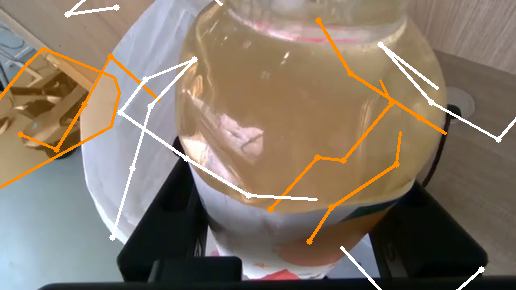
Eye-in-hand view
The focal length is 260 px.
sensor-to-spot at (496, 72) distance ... 33 cm.
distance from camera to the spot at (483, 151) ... 30 cm.
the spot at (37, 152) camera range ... 174 cm.
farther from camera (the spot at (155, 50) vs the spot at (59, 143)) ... The spot at (59, 143).
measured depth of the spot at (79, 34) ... 54 cm.
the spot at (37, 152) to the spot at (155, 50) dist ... 199 cm.
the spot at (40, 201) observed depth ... 151 cm.
